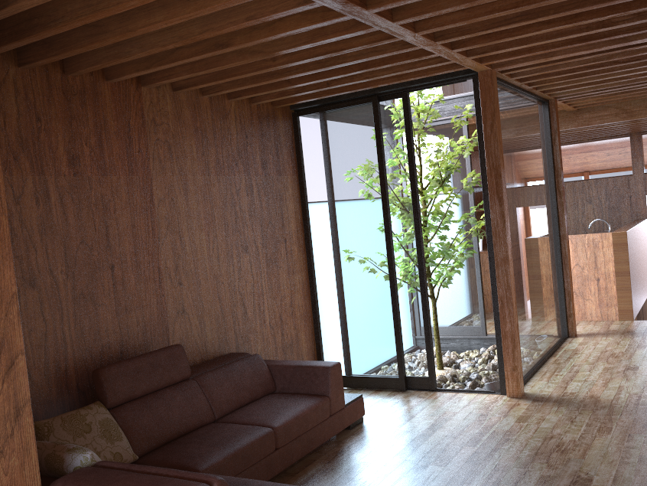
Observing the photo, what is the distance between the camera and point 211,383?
398cm

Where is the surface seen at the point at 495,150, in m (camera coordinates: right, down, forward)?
(1.19, -0.64, 4.71)

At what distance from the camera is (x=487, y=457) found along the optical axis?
12.2ft

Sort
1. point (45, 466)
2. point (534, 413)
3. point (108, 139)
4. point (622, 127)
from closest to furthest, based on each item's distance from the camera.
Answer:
1. point (45, 466)
2. point (108, 139)
3. point (534, 413)
4. point (622, 127)

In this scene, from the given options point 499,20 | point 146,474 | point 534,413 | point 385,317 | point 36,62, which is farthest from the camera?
point 385,317

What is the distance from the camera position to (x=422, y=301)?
5.14m

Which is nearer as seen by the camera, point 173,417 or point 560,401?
point 173,417

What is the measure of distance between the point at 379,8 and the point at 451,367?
4.29 metres

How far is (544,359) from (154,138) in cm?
368

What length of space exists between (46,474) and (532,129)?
4.78m

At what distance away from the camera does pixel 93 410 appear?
327 cm

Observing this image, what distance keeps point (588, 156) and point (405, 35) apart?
6.88m

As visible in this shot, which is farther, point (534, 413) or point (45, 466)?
point (534, 413)

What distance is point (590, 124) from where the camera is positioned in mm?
7518

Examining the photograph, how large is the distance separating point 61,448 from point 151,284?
1465 mm

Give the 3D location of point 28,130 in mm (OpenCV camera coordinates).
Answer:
(-1472, -561, 3385)

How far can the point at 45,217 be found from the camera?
3.43 m

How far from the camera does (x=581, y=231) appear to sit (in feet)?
31.6

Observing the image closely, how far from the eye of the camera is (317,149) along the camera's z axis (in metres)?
5.45

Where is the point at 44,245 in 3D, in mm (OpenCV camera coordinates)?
(-1408, 12, 3420)

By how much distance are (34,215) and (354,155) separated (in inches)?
102

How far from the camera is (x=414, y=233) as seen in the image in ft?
16.9
